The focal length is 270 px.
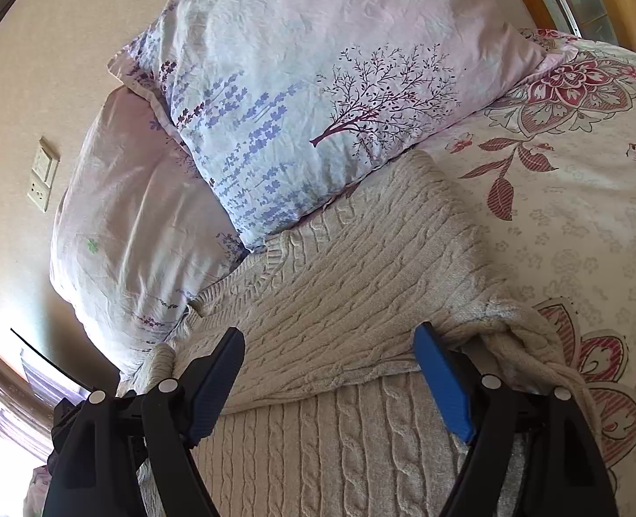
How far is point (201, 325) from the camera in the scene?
0.313m

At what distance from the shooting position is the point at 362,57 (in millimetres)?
174

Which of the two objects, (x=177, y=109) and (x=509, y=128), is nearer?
(x=509, y=128)

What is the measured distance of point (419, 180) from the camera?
157mm

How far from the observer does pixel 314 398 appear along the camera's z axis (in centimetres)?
13.8

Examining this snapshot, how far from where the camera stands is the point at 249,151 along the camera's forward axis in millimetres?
243

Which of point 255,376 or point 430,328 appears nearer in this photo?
point 430,328

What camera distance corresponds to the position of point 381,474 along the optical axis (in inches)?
3.33

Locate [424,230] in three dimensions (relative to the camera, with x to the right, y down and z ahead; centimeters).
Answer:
(5.6, -1.5, 13.6)

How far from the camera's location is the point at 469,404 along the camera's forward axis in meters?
0.061

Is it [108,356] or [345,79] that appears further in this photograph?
[108,356]

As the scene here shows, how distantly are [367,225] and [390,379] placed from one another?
0.106m

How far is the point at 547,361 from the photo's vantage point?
65 millimetres

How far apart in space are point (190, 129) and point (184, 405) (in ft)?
0.951

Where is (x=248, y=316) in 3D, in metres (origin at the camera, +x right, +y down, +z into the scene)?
(-0.066, 0.054, 0.247)

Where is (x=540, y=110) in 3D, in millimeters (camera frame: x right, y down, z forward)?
(176, -119, 137)

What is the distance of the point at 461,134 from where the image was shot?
19.4 cm

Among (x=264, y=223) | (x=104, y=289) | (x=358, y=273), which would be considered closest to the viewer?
(x=358, y=273)

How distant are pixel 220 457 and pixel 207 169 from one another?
0.915ft

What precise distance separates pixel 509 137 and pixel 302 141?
6.76 inches

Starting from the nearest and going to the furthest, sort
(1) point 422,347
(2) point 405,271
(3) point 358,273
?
(1) point 422,347 → (2) point 405,271 → (3) point 358,273

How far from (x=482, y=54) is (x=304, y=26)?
15.5 centimetres

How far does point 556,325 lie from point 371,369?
88mm
